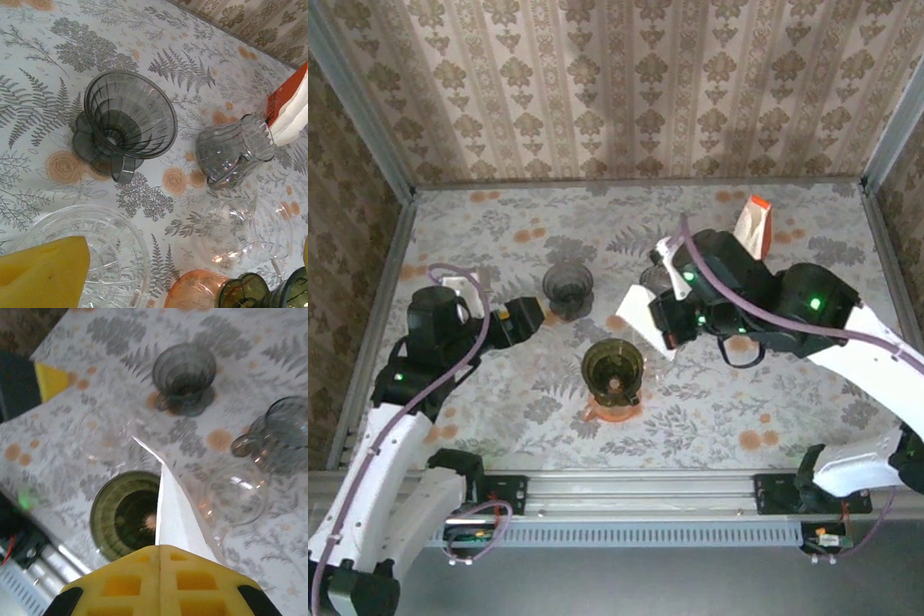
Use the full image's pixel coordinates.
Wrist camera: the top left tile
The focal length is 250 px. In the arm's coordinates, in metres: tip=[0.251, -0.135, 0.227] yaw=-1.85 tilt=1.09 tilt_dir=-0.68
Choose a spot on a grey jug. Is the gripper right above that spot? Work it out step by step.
Grey jug: pixel (231, 151)
Spot straight below the gripper: (66, 273)
Error right in the image ≈ 0.168 m
Error up in the image ≈ 0.159 m
Image right, in the arm's axes = (cos(yaw), sin(yaw)) = (cos(-1.85), sin(-1.85)) = (-0.276, -0.961)
Image up, in the arm's axes = (-sin(yaw), cos(yaw)) = (0.961, -0.276)
Move = error right × image right + error up × image up = 0.168 × (-0.276, -0.961) + 0.159 × (0.961, -0.276) = (0.106, -0.205) m
Target = tip + move = (0.251, -0.135) + (0.106, -0.205) = (0.357, -0.340) m
Length of the move = √(0.106² + (-0.205)²) = 0.231 m
Lined up (within 0.02 m)? 0.231 ≥ 0.02, so no
